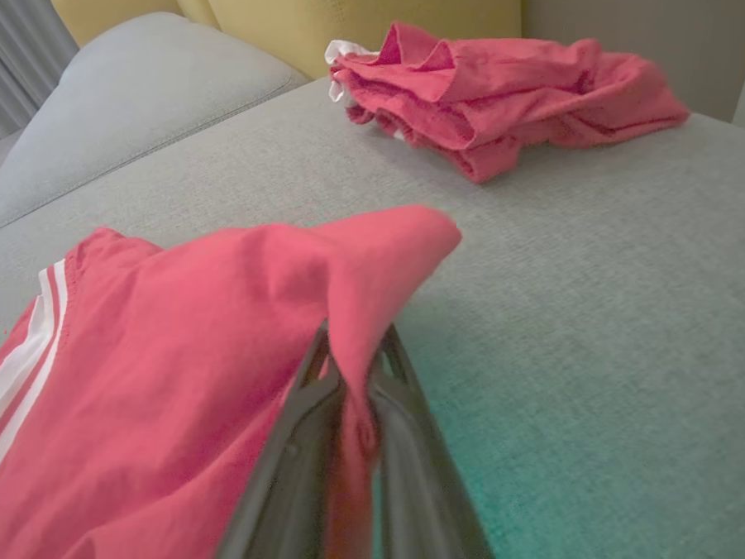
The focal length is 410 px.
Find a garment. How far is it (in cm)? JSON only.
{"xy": [477, 98], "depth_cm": 19.1}
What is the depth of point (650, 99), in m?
0.206
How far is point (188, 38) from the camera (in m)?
0.974
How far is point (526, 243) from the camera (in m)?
0.182
